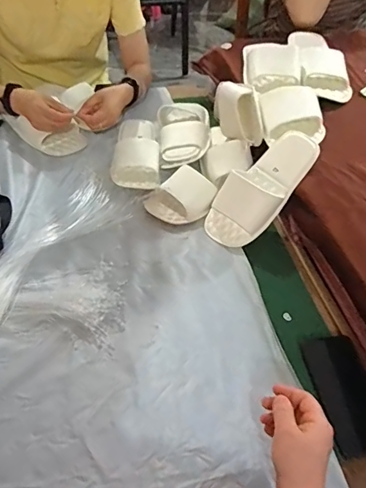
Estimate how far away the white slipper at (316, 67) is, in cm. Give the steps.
Opposite edges: (311, 32), (335, 102)
True size across the line of sight ≈ 16.0 cm
Size in pixels = √((335 - 311)² + (102 - 32)²) = 74 px
Focal length ≈ 440 px
Depth = focal length · true size / size in pixels = 440 · 16.0 / 74 = 95.1 cm
